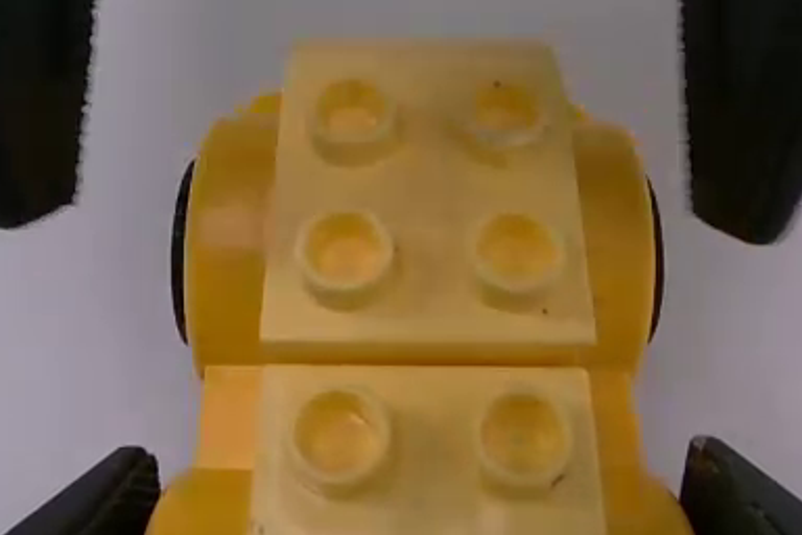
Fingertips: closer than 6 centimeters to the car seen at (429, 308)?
yep
